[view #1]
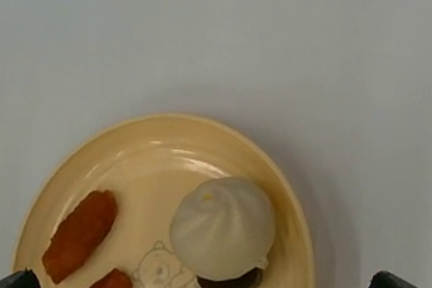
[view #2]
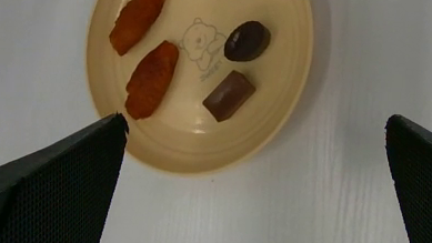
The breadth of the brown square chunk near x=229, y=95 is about 2 cm.
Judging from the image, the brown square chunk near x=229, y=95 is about 4 cm long.
